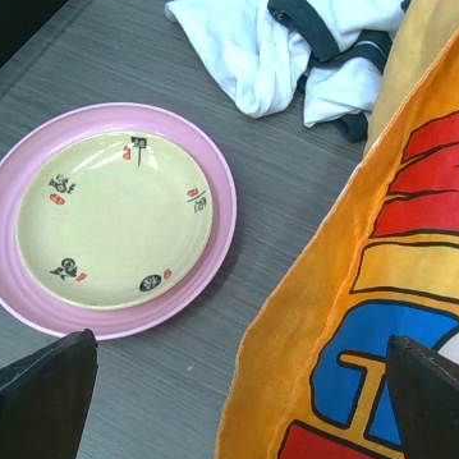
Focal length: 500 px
Query: which direction does the large pink plate at pixel (10, 285) have to move sideways to be centered in the pic?
Result: Right
Query: For the large pink plate at pixel (10, 285) to end up at the tan shallow dish at pixel (115, 212), does it shift right or left?
Result: Right
Query: Toward the large pink plate at pixel (10, 285) in the image: is the tan shallow dish at pixel (115, 212) moved up or down?
Result: Down
